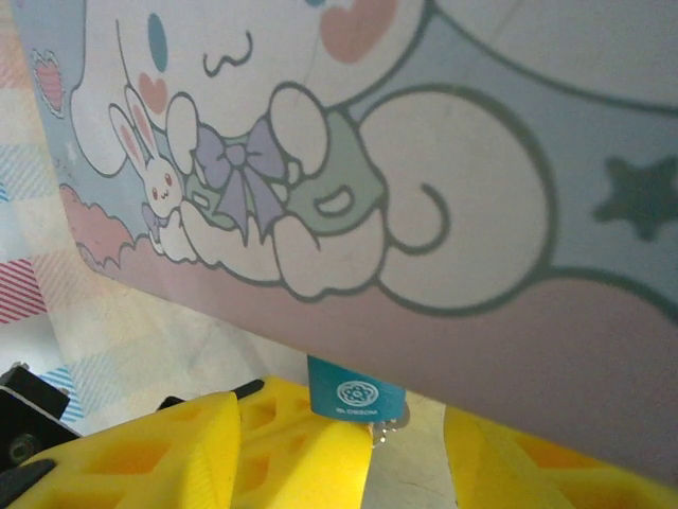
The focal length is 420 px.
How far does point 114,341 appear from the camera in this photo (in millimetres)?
387

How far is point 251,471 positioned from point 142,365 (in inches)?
10.71

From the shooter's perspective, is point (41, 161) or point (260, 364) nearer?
point (260, 364)

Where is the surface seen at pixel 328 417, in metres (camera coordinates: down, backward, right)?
(0.043, -0.110, -0.001)

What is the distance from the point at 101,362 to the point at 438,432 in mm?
417

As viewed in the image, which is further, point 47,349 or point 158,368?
point 47,349

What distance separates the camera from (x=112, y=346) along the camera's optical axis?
39.4 centimetres

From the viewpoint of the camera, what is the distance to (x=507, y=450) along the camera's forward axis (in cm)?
6.5

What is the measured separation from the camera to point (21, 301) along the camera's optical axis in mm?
616

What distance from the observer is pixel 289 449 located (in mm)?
113

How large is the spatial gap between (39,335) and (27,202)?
23.9cm

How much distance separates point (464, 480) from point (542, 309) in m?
0.047

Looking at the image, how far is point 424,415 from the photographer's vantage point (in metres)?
0.146

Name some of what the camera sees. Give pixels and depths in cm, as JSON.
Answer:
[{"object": "padlock", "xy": [356, 389], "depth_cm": 10.2}]

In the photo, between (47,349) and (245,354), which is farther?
(47,349)

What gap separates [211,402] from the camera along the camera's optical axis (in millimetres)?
84

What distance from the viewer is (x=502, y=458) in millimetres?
62

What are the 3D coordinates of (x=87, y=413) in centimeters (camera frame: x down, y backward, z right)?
(21.7, -57.0, -34.1)
